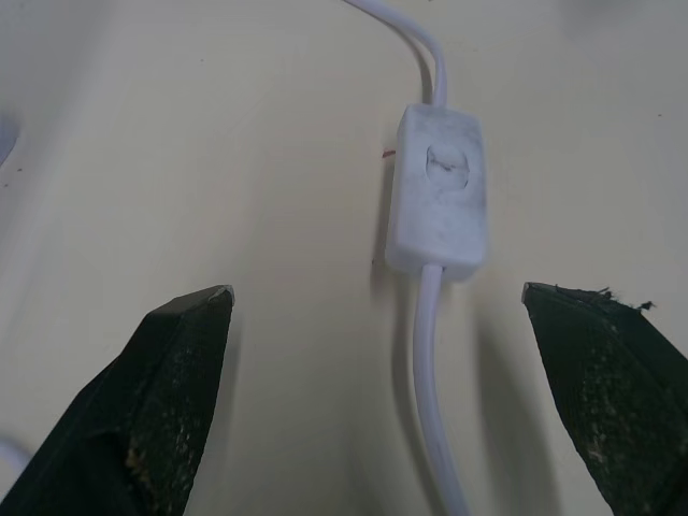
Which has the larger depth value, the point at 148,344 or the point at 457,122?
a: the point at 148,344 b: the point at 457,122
b: the point at 457,122
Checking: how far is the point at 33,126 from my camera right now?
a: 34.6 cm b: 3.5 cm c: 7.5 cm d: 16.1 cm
d: 16.1 cm
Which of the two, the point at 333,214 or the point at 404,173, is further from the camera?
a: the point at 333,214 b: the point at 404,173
a: the point at 333,214
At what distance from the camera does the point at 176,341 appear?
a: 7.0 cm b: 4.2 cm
a: 7.0 cm
